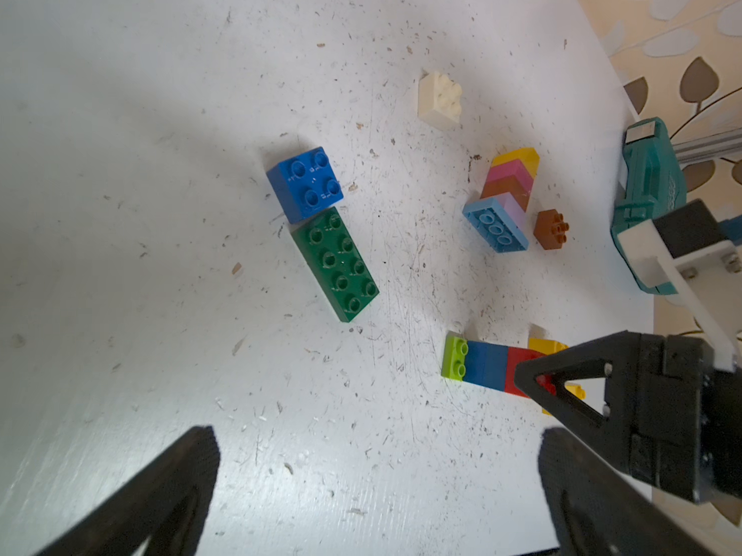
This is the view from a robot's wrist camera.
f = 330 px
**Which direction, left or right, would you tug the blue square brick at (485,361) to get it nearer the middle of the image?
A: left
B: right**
A: left

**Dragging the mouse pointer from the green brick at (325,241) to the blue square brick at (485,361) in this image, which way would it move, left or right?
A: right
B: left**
A: right

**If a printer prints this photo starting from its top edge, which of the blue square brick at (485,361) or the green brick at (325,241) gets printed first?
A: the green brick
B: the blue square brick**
A: the green brick

